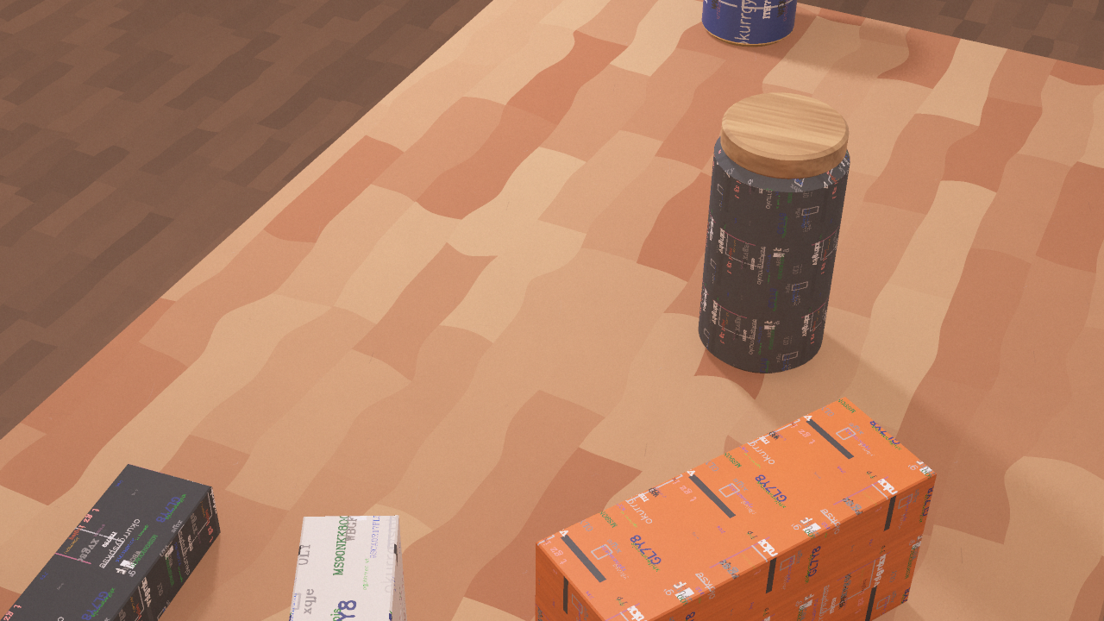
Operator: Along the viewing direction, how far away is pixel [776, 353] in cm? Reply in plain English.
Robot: Roughly 87.5 cm.
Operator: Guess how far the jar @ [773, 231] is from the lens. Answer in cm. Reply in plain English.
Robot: It's about 82.2 cm away.
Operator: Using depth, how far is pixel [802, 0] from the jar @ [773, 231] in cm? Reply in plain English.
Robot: I'd say 251.8 cm.
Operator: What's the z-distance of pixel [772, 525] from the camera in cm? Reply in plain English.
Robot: Maybe 67.4 cm.
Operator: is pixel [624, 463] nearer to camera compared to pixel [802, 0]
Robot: yep
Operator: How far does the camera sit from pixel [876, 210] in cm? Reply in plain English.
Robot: Looks like 102.6 cm.
